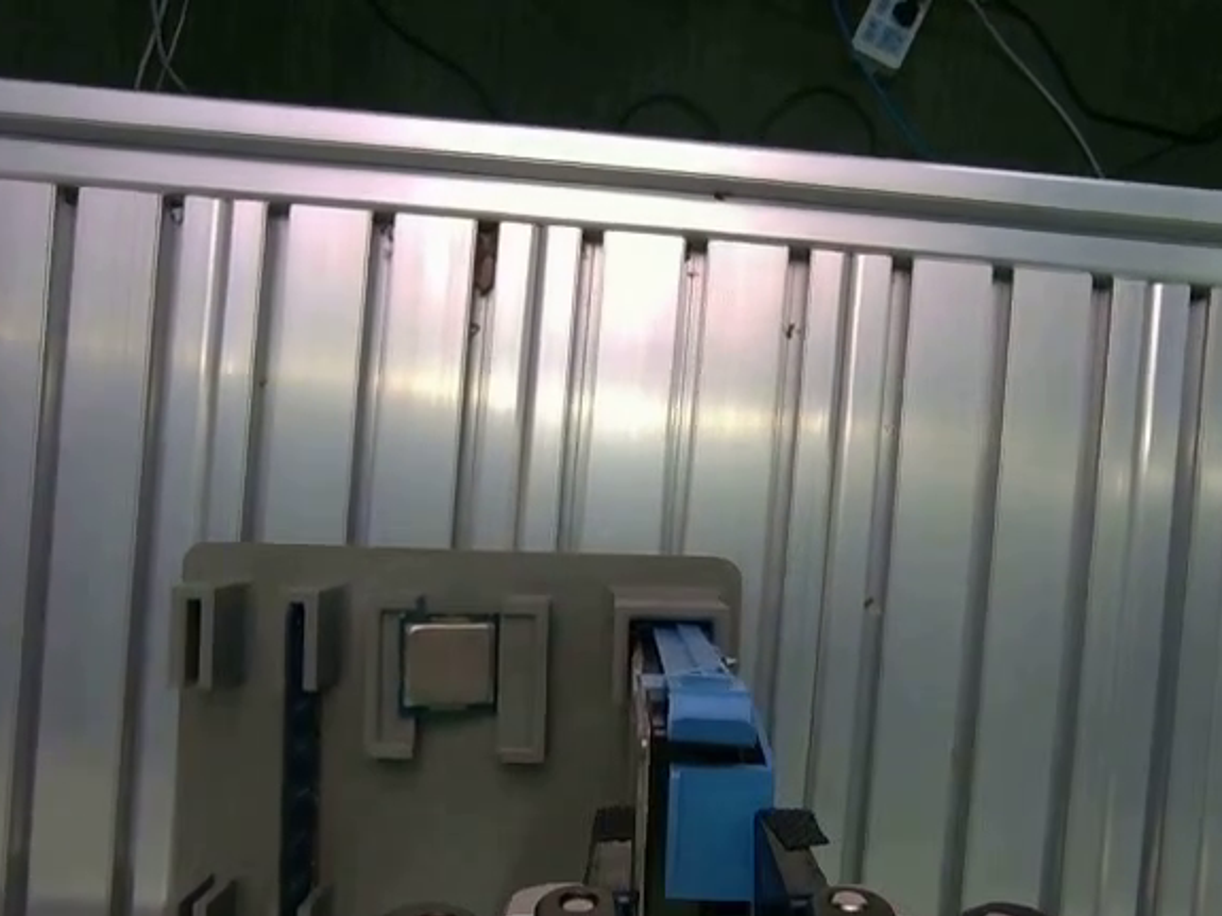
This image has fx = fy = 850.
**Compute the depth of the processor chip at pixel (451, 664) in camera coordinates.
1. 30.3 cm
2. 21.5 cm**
1.

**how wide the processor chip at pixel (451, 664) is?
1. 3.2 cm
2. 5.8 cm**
1.

